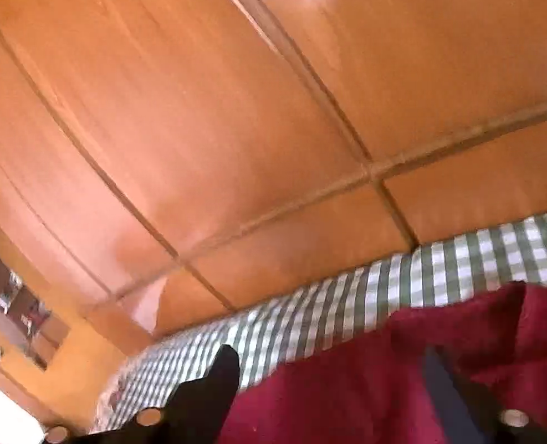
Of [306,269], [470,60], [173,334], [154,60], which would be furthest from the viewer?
[173,334]

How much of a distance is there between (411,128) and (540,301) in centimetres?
21.3

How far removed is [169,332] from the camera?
2.761 ft

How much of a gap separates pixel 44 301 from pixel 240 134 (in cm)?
232.4

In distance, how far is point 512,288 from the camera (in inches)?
9.65

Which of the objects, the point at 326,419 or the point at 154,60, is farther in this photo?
the point at 154,60

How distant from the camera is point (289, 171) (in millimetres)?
423

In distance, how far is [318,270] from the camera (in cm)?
50.9

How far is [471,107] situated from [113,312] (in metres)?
0.990

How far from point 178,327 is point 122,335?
34.4cm

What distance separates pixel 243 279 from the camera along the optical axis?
1.928 feet

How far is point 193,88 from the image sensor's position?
1.299 feet

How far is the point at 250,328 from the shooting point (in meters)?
0.534

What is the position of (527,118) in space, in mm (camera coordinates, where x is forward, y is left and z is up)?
(265, -245, 116)

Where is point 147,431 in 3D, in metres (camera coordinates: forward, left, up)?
(0.068, 0.033, -0.048)

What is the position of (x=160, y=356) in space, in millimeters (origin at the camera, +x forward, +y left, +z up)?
(688, 257, -284)

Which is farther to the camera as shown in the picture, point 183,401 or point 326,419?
point 326,419

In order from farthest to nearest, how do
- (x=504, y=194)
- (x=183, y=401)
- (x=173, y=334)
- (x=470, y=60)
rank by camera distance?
(x=173, y=334), (x=504, y=194), (x=470, y=60), (x=183, y=401)

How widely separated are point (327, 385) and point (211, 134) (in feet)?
1.077

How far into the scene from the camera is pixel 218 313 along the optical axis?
688 mm

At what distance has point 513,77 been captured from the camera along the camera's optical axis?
0.823 ft

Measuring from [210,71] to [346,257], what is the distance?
0.306m
